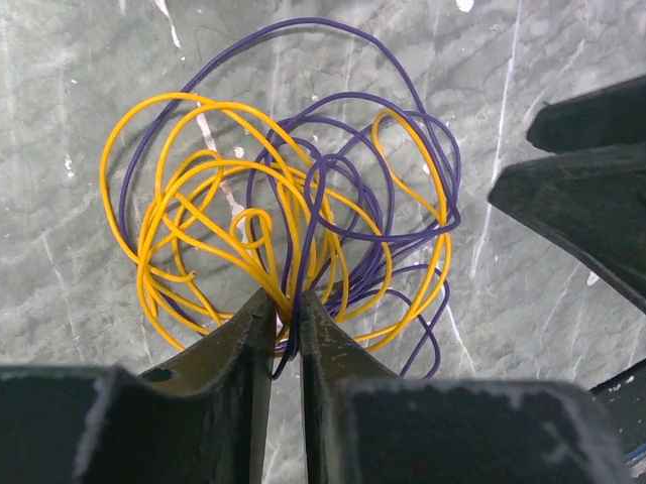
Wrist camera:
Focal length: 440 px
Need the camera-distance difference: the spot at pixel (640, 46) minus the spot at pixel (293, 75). 0.053 m
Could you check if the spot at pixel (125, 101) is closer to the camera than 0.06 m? No
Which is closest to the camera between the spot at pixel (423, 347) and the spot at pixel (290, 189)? The spot at pixel (290, 189)
